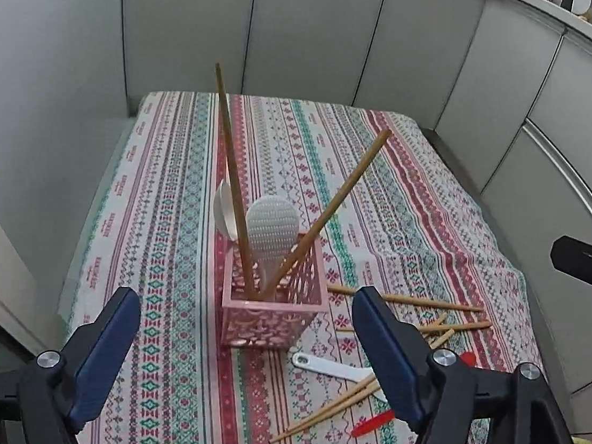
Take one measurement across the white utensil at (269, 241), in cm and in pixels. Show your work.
Real size ≈ 3.9 cm
Edge pixels: (250, 245), (297, 236)
Size in the image = √((297 - 250)² + (245 - 236)²) = 48 px
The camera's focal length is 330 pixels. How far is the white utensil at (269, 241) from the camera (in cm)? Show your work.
Distance from the camera = focal length · real size / size in the image = 330 · 3.9 / 48 = 26.8 cm
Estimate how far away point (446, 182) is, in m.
0.534
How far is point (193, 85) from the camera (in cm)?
104.2
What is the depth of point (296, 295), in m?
0.302
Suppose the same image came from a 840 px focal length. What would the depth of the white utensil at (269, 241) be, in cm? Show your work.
Distance from the camera = focal length · real size / size in the image = 840 · 3.9 / 48 = 68.2 cm
